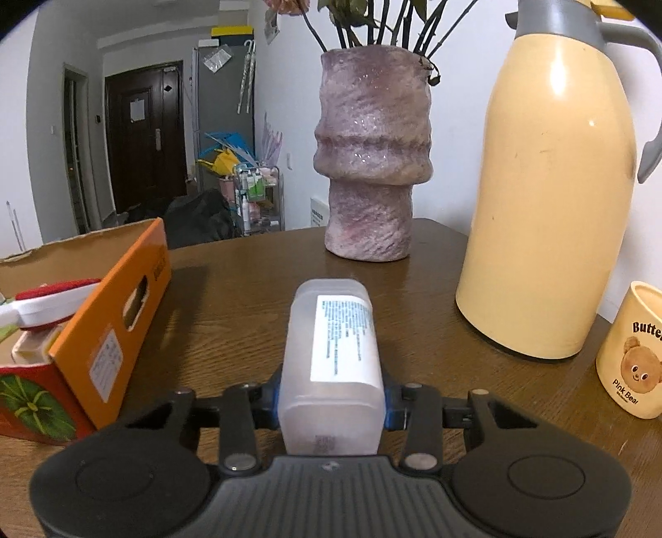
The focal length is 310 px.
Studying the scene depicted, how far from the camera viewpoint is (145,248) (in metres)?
0.233

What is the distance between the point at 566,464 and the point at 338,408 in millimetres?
69

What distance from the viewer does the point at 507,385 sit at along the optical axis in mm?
189

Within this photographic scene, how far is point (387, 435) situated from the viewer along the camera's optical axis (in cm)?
14.7

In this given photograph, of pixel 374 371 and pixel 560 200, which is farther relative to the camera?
pixel 560 200

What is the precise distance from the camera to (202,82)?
6.674ft

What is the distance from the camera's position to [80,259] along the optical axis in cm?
27.3

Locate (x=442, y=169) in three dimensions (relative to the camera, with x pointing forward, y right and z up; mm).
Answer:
(569, 228, 267)

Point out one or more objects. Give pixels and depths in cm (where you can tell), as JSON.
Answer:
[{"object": "box", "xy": [104, 330], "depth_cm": 15.0}, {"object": "cream thermos jug", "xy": [550, 199], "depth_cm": 16.0}, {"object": "bear mug", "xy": [632, 356]}, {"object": "translucent white bottle", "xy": [335, 364], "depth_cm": 10.6}, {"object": "pink vase", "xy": [372, 158], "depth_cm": 28.2}]

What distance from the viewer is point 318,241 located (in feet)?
1.366

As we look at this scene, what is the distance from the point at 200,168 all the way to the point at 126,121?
7.305 feet

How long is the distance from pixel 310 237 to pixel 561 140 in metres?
0.341

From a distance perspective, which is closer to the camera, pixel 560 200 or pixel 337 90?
pixel 560 200

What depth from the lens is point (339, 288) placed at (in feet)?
0.484

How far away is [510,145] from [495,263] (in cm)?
9.1

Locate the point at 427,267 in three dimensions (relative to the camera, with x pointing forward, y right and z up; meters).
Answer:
(0.350, 0.113, 0.037)

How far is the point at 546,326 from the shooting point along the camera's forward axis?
0.636 ft
